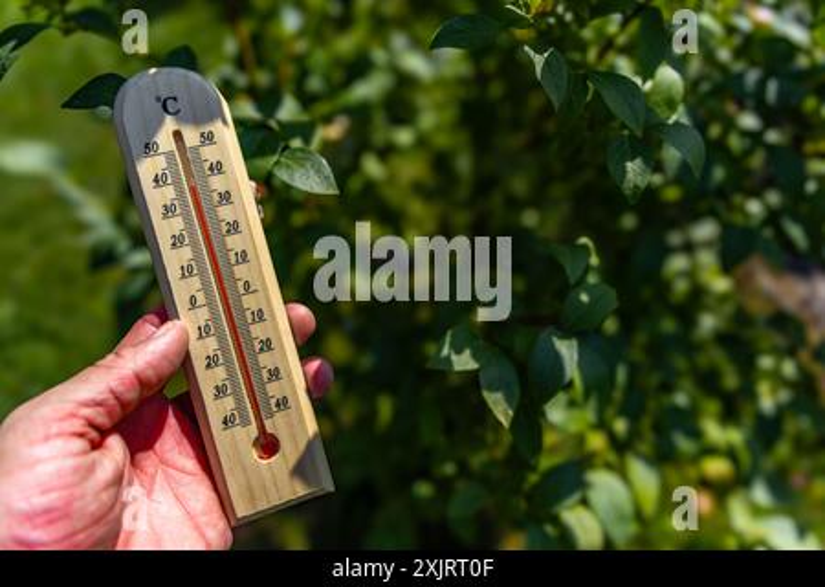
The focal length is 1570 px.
(1) The wooden thermometer vs the green leaf at <611, 505>, which is nearer the lens?
1: the green leaf 2: the wooden thermometer
Solution: 2
(2) If I'm looking through this camera, how far away is the spot at <19, 468>?
1: 248 mm 2: 679 mm 3: 411 mm 4: 1122 mm
Solution: 2
(3) Tell me the distance between the camera and the spot at <224, 373>.
1: 4155 mm 2: 2307 mm 3: 712 mm 4: 1282 mm
Solution: 3
(4) Is the spot at <195, 199> further back in the scene than the spot at <818, 81>?
1: Yes 2: No
Solution: 2
